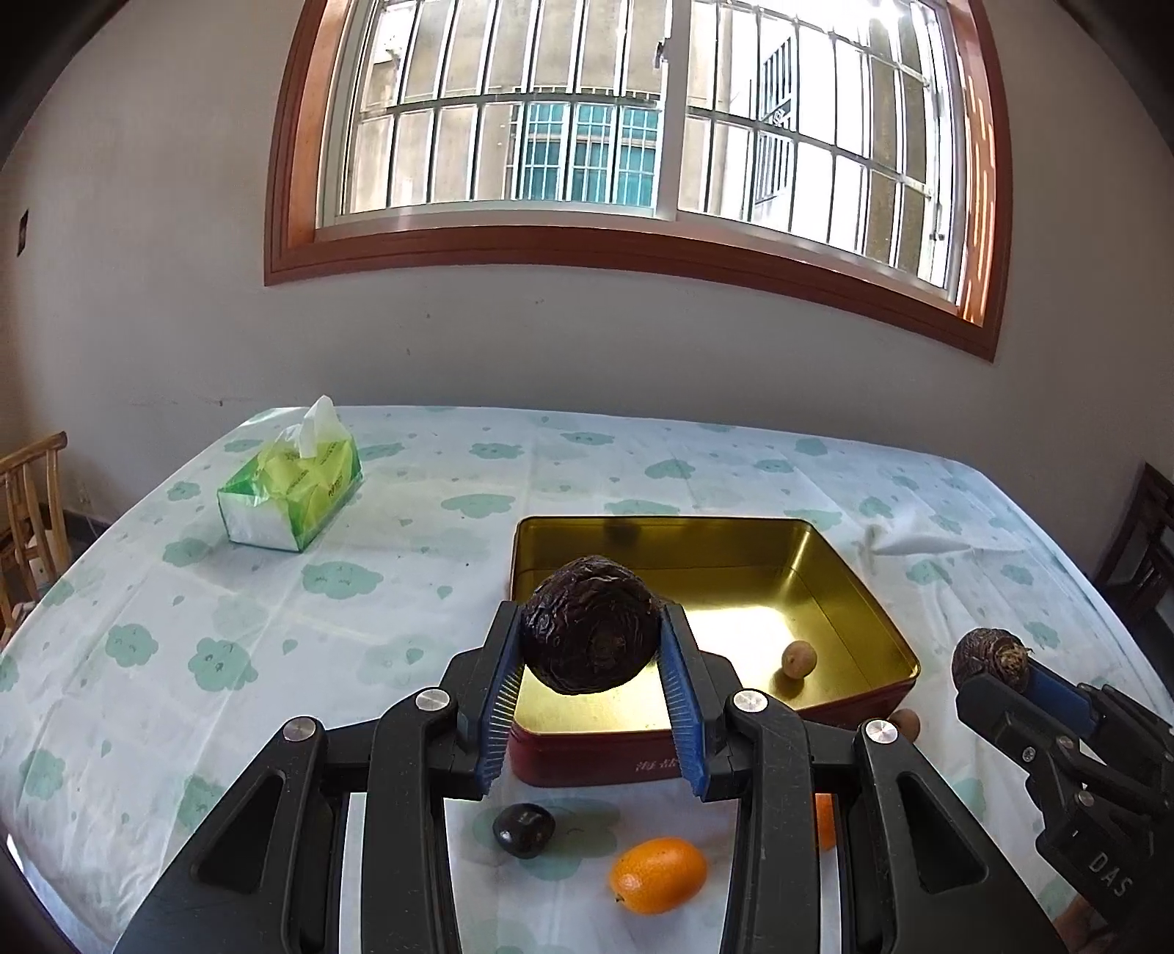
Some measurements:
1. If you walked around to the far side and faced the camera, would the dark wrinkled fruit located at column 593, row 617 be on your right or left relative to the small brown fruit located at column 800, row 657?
right
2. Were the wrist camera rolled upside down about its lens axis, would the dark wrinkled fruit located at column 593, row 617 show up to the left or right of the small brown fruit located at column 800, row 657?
right
